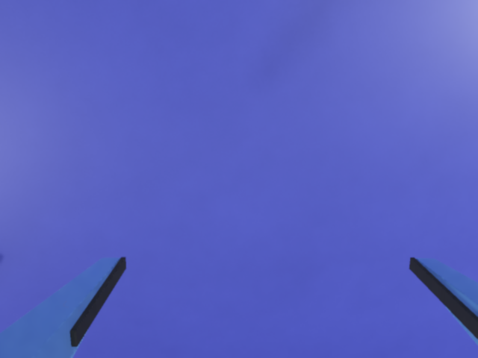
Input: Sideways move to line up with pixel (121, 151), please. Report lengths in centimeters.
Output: 7 centimeters left
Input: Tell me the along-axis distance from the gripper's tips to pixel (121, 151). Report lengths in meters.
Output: 0.08 meters
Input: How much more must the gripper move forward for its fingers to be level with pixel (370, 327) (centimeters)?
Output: 14 centimeters
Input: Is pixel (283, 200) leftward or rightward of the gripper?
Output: right
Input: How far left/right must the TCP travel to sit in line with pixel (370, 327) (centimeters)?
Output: 9 centimeters right
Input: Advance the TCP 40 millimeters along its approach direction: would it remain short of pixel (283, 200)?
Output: yes
